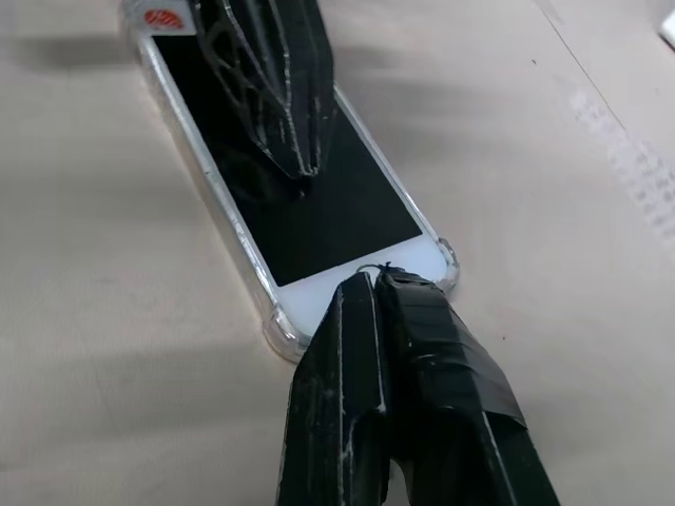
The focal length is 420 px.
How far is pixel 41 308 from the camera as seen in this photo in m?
0.093

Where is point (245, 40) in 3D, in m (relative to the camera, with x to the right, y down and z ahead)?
(-0.022, -0.054, 0.106)

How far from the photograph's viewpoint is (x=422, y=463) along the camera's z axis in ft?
0.195

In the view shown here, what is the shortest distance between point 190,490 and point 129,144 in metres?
0.091

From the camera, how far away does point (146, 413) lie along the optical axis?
0.297 ft

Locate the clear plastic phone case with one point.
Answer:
[276, 326]

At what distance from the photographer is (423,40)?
0.187m

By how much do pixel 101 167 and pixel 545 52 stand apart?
22.3cm

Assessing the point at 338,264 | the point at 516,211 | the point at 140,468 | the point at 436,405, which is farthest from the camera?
the point at 516,211

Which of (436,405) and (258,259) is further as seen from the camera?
(258,259)

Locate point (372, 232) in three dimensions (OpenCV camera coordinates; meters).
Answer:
(0.012, -0.006, 0.123)

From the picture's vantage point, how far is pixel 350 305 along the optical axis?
2.88 inches

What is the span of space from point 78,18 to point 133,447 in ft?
0.429

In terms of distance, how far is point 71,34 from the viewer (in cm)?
12.9

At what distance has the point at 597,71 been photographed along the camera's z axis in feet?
0.740

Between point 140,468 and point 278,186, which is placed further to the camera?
point 278,186

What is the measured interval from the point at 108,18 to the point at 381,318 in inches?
5.35

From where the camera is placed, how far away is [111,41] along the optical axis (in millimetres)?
132
